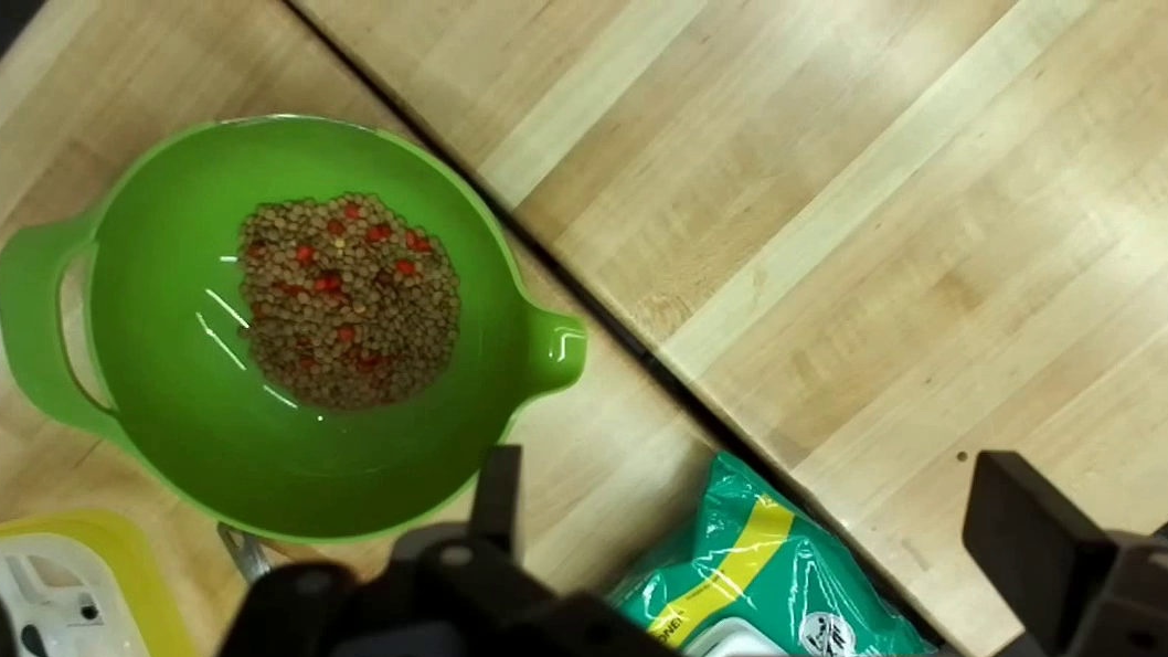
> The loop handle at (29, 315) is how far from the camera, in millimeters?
Depth: 334 millimeters.
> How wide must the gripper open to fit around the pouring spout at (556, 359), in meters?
Roughly 0.025 meters.
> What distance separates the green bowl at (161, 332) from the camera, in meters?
Approximately 0.369 meters.
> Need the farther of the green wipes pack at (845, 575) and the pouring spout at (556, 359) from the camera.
It would be the green wipes pack.
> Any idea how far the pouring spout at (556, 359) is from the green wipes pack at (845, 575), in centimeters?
Estimated: 20.3 centimeters.
